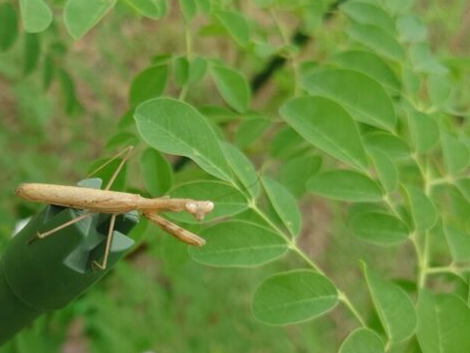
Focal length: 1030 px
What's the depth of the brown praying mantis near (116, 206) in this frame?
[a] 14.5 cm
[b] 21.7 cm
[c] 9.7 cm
b
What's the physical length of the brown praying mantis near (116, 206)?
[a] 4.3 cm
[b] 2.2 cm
a
